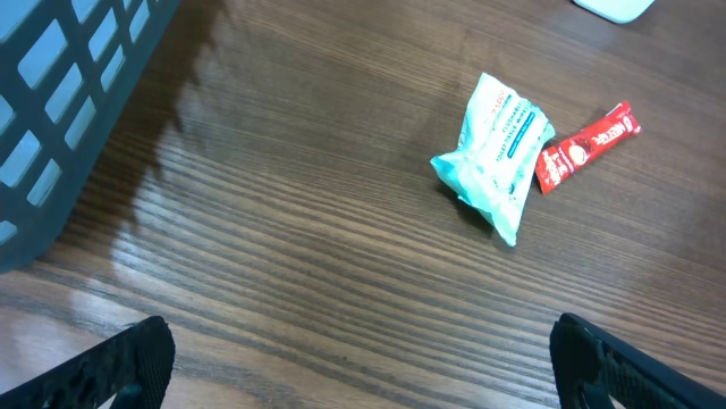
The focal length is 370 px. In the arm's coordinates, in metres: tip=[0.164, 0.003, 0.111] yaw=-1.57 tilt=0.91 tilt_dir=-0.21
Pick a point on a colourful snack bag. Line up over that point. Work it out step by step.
Colourful snack bag: pixel (488, 169)
Going straight down, the gripper lands at: (304, 354)
Gap right in the image ≈ 0.116 m
Gap up in the image ≈ 0.120 m
Image right, in the arm's axes = (cos(yaw), sin(yaw)) = (cos(-1.57), sin(-1.57)) = (0.001, -1.000)
Image up, in the arm's axes = (-sin(yaw), cos(yaw)) = (1.000, 0.001)
Move = gap right × image right + gap up × image up = 0.116 × (0.001, -1.000) + 0.120 × (1.000, 0.001) = (0.120, -0.116) m
Goal = tip + move = (0.164, 0.003) + (0.120, -0.116) = (0.284, -0.113) m
Length of the move = √(0.120² + (-0.116)²) = 0.167 m
Lined up to begin with (within 0.02 m)? 0.167 ≥ 0.02, so no
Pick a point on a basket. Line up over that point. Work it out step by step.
Basket: pixel (76, 43)
Going straight down, the gripper lands at: (304, 354)
Gap right in the image ≈ -0.113 m
Gap up in the image ≈ 0.114 m
Image right, in the arm's axes = (cos(yaw), sin(yaw)) = (cos(-1.57), sin(-1.57)) = (0.001, -1.000)
Image up, in the arm's axes = (-sin(yaw), cos(yaw)) = (1.000, 0.001)
Move = gap right × image right + gap up × image up = -0.113 × (0.001, -1.000) + 0.114 × (1.000, 0.001) = (0.114, 0.113) m
Goal = tip + move = (0.164, 0.003) + (0.114, 0.113) = (0.278, 0.116) m
Length of the move = √(0.114² + 0.113²) = 0.161 m
Lined up to begin with (within 0.02 m)? 0.161 ≥ 0.02, so no
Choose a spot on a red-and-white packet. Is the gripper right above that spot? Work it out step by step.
Red-and-white packet: pixel (565, 157)
Going straight down, the gripper lands at: (304, 354)
Gap right in the image ≈ 0.207 m
Gap up in the image ≈ 0.156 m
Image right, in the arm's axes = (cos(yaw), sin(yaw)) = (cos(-1.57), sin(-1.57)) = (0.001, -1.000)
Image up, in the arm's axes = (-sin(yaw), cos(yaw)) = (1.000, 0.001)
Move = gap right × image right + gap up × image up = 0.207 × (0.001, -1.000) + 0.156 × (1.000, 0.001) = (0.156, -0.207) m
Goal = tip + move = (0.164, 0.003) + (0.156, -0.207) = (0.320, -0.204) m
Length of the move = √(0.156² + (-0.207)²) = 0.259 m
Lined up (within 0.02 m)? 0.259 ≥ 0.02, so no
